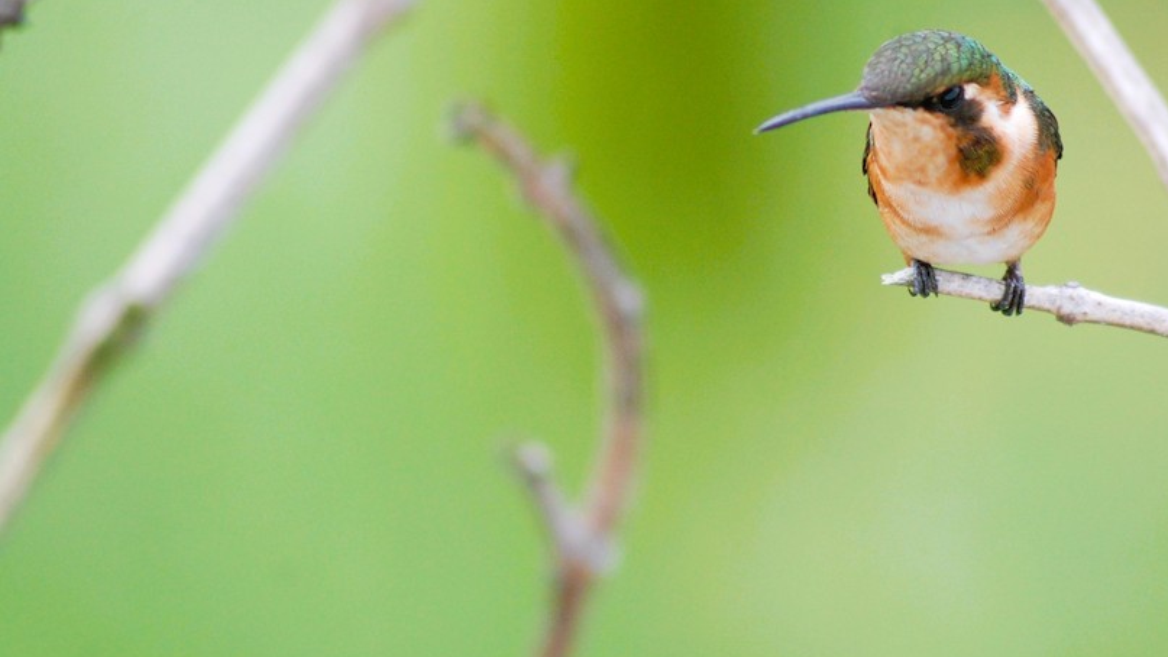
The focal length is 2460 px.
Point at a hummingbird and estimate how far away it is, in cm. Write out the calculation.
Location: (953, 155)
Endpoints: (893, 39), (1022, 311)
Size in pixels = √((1022 - 893)² + (311 - 39)²) = 301 px
Physical size ≈ 4.1 cm
Depth = focal length · physical size / size in pixels = 2460 · 4.1 / 301 = 33.5 cm
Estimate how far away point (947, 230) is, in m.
0.34
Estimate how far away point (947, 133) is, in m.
0.33
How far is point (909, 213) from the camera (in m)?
0.34
